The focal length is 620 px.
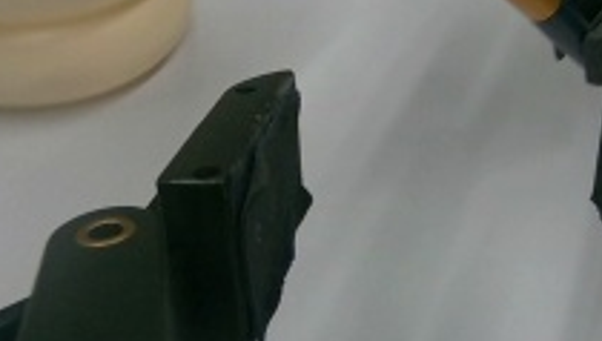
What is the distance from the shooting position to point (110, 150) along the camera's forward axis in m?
0.212

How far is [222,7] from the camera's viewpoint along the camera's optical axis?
0.879ft

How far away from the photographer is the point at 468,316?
18.0 cm

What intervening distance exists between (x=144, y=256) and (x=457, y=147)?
170mm

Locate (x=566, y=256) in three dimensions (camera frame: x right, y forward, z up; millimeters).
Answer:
(88, 196, -29)

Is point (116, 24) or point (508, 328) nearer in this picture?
point (508, 328)

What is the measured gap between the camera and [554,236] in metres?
0.201

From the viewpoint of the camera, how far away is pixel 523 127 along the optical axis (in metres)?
0.234

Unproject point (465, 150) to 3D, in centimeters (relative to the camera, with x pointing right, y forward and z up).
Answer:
(6.1, 22.4, 0.7)

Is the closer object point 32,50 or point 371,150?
point 32,50

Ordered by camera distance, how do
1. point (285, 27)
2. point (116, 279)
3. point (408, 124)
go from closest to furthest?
point (116, 279) < point (408, 124) < point (285, 27)

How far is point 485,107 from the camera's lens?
0.241 metres

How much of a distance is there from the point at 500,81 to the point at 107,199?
15.6cm

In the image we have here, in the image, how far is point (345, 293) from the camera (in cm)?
18.3

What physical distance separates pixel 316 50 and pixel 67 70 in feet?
0.311

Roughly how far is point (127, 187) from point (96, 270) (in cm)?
13.6

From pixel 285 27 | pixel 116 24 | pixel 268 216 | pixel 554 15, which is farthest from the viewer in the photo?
pixel 285 27

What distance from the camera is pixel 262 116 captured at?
92 millimetres

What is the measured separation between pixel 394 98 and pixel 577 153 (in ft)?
0.245

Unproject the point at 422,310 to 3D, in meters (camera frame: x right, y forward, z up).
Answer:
(0.036, 0.180, -0.041)

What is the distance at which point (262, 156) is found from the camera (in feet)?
0.289

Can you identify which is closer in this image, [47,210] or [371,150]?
[47,210]

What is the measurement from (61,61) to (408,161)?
0.114 metres
